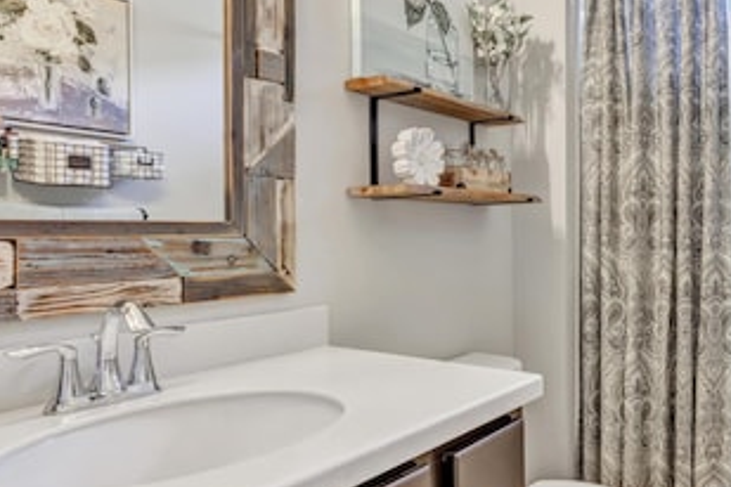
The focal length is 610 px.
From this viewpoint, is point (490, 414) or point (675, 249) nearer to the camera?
point (490, 414)

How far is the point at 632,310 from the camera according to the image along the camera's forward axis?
1.74 m

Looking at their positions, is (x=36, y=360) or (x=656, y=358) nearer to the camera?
(x=36, y=360)

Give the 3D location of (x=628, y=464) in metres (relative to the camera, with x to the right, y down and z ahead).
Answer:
(0.82, 0.69, 1.76)

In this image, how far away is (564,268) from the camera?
1822 mm

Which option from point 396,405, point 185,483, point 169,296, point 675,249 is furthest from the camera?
point 675,249

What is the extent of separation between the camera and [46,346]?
1009mm

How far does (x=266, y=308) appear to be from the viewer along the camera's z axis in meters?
1.32

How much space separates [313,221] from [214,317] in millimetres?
297

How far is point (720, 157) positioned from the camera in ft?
5.24

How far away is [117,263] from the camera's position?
1.11 meters

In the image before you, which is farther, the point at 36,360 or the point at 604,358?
the point at 604,358

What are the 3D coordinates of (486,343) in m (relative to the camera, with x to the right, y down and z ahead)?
(0.38, 0.31, 1.83)

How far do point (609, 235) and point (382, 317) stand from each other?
0.79 meters

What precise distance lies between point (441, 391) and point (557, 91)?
1231 mm

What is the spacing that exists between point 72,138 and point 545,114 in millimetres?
1302

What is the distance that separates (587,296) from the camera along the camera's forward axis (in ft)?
6.03

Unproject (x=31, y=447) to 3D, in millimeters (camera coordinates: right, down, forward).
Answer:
(-394, 254, 884)

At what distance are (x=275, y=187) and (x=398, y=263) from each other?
42 cm

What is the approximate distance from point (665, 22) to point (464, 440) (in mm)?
1481

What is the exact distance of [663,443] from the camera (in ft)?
5.58

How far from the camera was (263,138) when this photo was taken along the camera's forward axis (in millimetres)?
1290

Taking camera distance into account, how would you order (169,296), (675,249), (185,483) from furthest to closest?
(675,249) → (169,296) → (185,483)
